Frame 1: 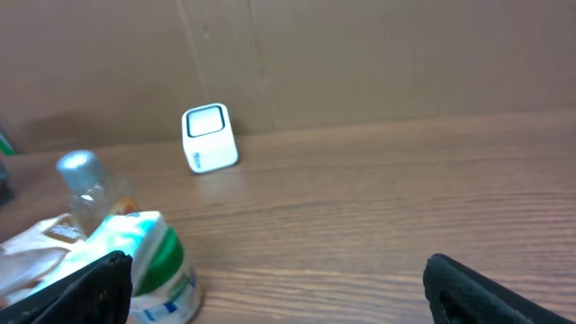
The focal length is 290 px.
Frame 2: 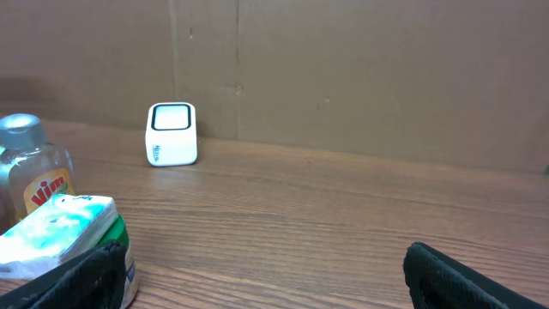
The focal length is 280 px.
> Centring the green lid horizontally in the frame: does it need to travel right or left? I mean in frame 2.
right
